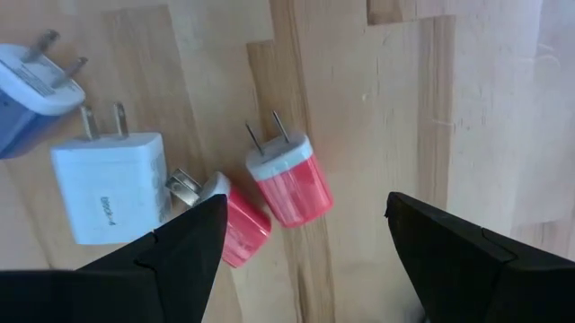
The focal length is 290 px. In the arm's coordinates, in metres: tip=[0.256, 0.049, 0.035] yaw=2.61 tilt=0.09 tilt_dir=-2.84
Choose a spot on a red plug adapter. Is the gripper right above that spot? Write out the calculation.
Red plug adapter: pixel (282, 165)
Spot straight below the gripper: (308, 191)
Offset right in the image: about -0.011 m
Offset up in the image: about 0.012 m
Image right, in the arm's axes = (cos(yaw), sin(yaw)) = (cos(2.61), sin(2.61)) = (-0.862, 0.507)
Image up, in the arm's axes = (-sin(yaw), cos(yaw)) = (-0.507, -0.862)
Move = offset right * image right + offset up * image up = -0.011 * (-0.862, 0.507) + 0.012 * (-0.507, -0.862) = (0.003, -0.016) m
Target = tip + move = (0.256, 0.049) + (0.003, -0.016) = (0.259, 0.033) m
Distance to move = sqrt(0.003^2 + (-0.016)^2) = 0.016 m
Lined up (within 0.02 m)? 0.016 < 0.02, so yes
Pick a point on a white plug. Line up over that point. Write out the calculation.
White plug: pixel (109, 165)
Spot straight below the gripper: (308, 191)
Offset right in the image: about -0.083 m
Offset up in the image: about 0.013 m
Image right, in the arm's axes = (cos(yaw), sin(yaw)) = (cos(2.61), sin(2.61)) = (-0.862, 0.507)
Image up, in the arm's axes = (-sin(yaw), cos(yaw)) = (-0.507, -0.862)
Move = offset right * image right + offset up * image up = -0.083 * (-0.862, 0.507) + 0.013 * (-0.507, -0.862) = (0.065, -0.053) m
Target = tip + move = (0.256, 0.049) + (0.065, -0.053) = (0.321, -0.004) m
Distance to move = sqrt(0.065^2 + (-0.053)^2) = 0.084 m
Lined up before moving (within 0.02 m)? 0.084 >= 0.02, so no
